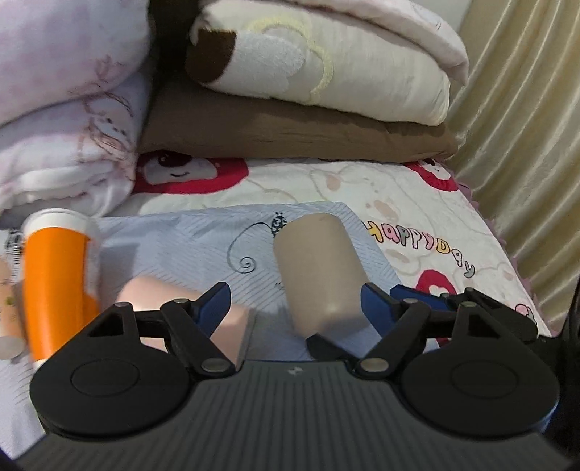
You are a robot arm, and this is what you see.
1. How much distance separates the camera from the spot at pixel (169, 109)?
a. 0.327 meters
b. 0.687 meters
a
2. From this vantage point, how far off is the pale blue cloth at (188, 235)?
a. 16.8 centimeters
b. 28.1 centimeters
b
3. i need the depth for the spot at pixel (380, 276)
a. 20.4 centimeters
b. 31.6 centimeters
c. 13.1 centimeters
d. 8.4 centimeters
b
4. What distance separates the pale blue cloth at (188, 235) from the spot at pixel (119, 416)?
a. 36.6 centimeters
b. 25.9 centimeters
b
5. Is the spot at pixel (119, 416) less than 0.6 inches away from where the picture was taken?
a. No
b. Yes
a
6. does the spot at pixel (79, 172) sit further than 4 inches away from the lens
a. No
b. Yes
b
